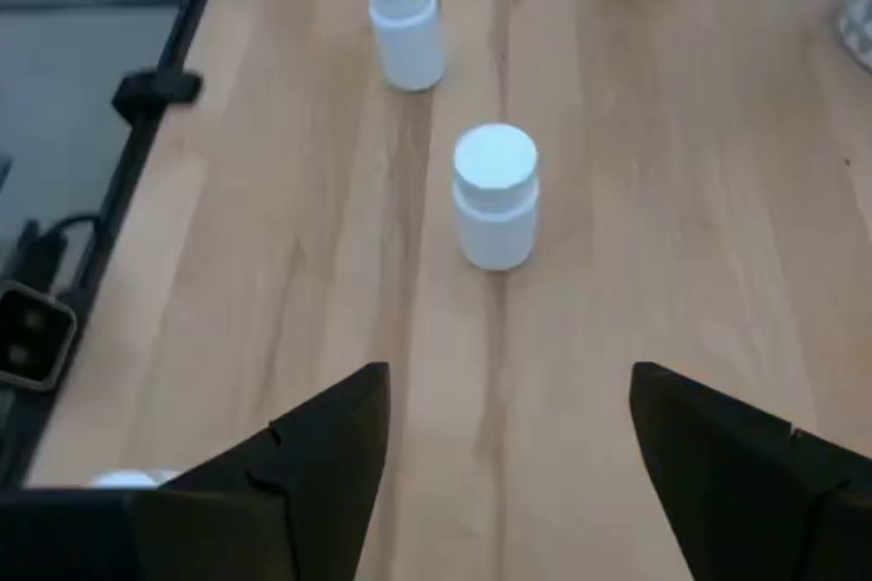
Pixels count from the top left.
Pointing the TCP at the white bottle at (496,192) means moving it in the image up.
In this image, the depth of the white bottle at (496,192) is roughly 8.7 inches.
